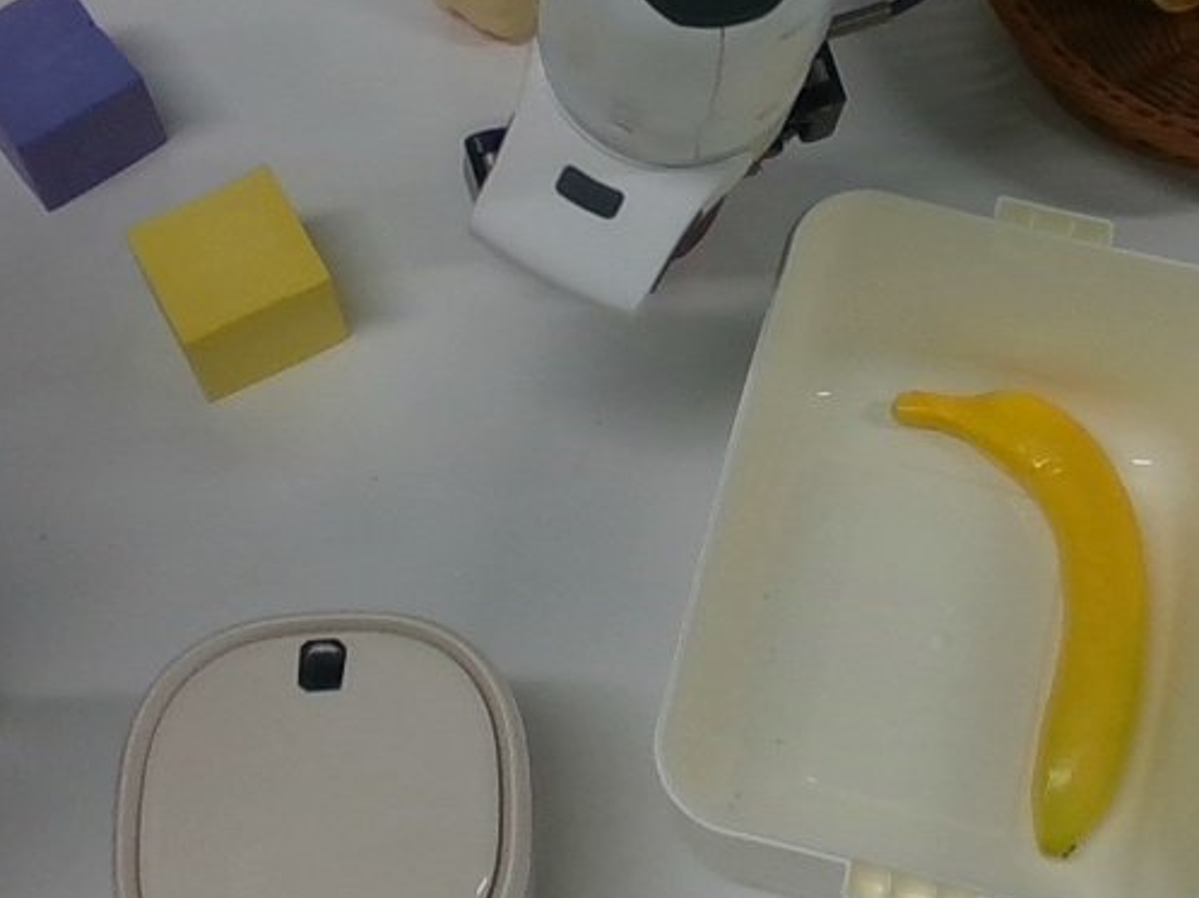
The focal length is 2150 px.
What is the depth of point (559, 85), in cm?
66.2
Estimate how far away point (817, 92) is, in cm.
79.5
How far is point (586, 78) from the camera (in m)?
0.613
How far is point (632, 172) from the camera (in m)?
0.676
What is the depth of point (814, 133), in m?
0.838
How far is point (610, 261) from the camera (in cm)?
68.1
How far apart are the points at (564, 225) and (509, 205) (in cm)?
1.9
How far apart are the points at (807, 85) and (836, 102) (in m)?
0.013
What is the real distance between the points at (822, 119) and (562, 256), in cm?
17.1
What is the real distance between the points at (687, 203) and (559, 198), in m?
0.041
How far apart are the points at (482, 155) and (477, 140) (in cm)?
0.6
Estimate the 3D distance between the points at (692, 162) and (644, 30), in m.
0.118
